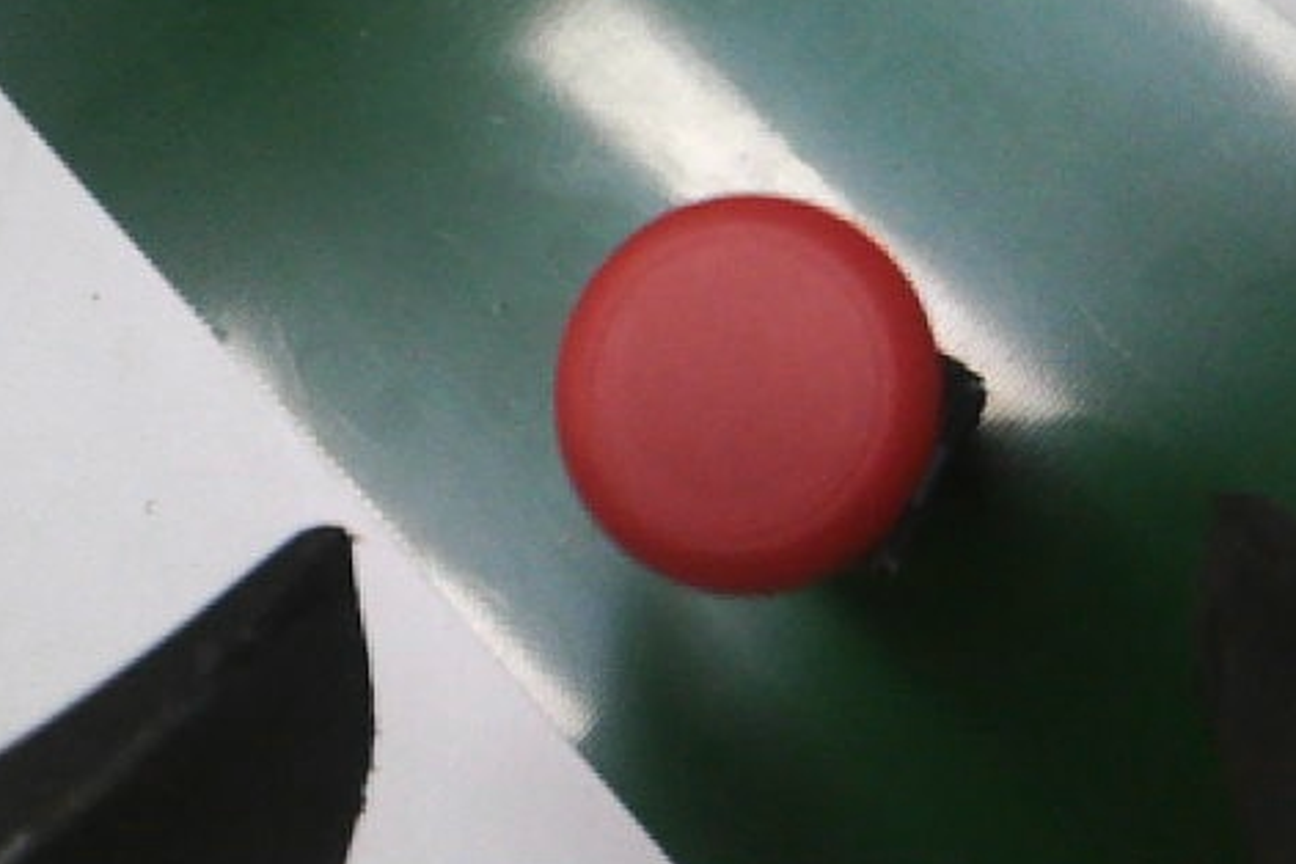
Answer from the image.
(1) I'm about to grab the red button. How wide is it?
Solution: 3.9 centimetres
